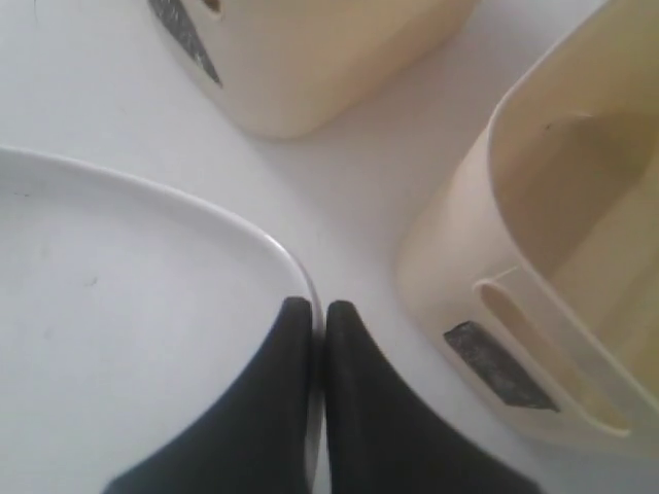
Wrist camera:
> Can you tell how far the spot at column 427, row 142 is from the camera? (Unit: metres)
0.382
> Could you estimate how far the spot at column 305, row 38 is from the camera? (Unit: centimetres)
25.1
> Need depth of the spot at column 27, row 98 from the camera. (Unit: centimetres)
35.0
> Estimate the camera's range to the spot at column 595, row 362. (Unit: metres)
0.192
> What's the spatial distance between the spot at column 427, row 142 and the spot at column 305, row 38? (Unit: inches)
6.3
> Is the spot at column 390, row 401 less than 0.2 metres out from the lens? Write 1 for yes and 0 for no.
1
